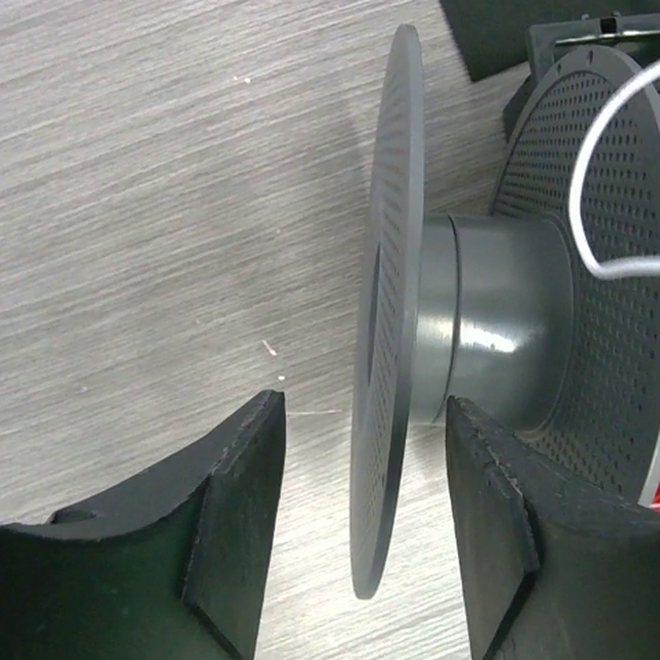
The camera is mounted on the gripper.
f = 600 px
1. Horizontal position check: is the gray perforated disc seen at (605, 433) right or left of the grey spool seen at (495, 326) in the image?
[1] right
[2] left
[1] right
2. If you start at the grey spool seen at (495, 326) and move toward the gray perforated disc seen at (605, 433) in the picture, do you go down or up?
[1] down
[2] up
[1] down
